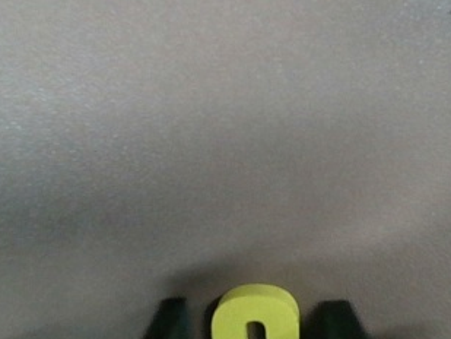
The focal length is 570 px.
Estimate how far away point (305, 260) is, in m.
0.150
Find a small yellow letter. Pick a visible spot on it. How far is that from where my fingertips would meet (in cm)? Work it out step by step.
Where the fingertips would meet: pixel (259, 323), depth ≈ 16.4 cm
Small yellow letter: pixel (261, 304), depth ≈ 14.5 cm
Forward = object depth - fingertip depth = 14.5 - 16.4 = -1.9 cm
Right of the fingertips ≈ 0.2 cm
Down from the fingertips ≈ -1.2 cm
Distance = sqrt(forward^2 + right^2 + down^2) = sqrt((-1.9)^2 + 0.2^2 + (-1.2)^2) = 2.3 cm
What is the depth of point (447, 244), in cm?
14.8
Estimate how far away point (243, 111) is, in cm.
14.6
